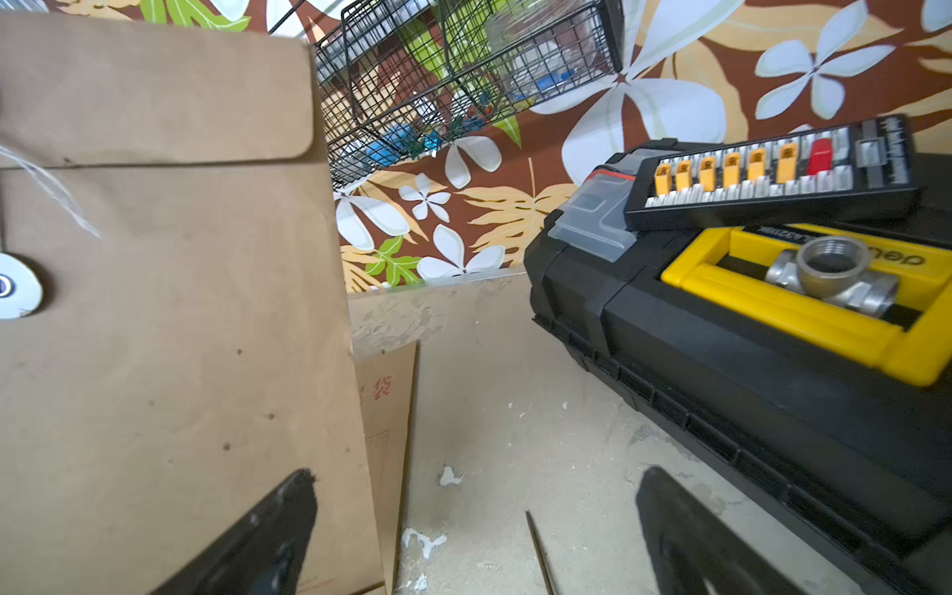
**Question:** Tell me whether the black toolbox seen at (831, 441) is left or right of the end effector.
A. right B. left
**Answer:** A. right

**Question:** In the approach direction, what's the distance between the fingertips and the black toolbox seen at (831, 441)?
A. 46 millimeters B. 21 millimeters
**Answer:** A. 46 millimeters

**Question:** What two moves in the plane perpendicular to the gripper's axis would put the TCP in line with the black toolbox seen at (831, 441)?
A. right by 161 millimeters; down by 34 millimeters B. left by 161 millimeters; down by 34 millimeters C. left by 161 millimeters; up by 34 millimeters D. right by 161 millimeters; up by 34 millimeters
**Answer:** A. right by 161 millimeters; down by 34 millimeters

